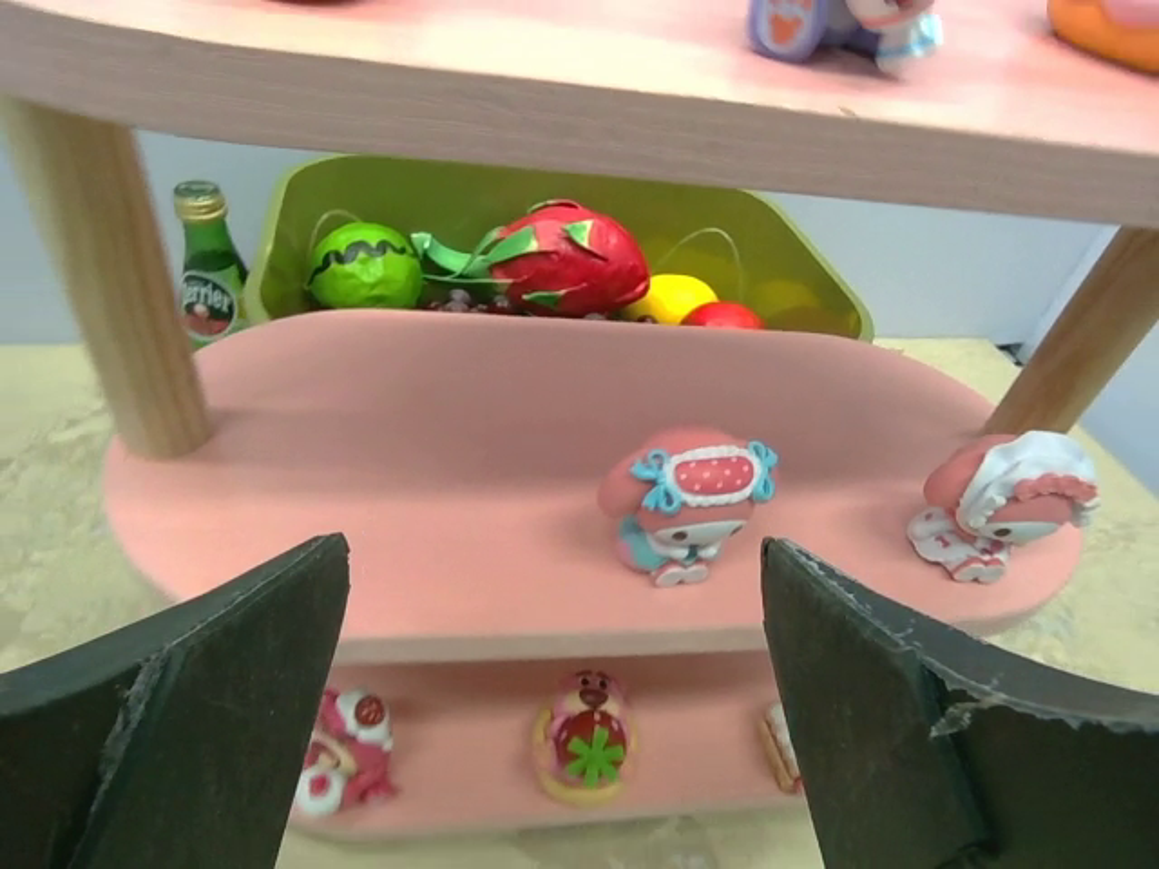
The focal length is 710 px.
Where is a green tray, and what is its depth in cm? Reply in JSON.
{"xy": [453, 200], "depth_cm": 56.9}
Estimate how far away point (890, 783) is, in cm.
8.7
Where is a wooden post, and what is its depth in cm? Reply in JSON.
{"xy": [78, 163], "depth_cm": 18.0}
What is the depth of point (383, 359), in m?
0.307
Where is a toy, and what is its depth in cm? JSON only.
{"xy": [1007, 489], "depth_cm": 22.8}
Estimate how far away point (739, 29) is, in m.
0.146
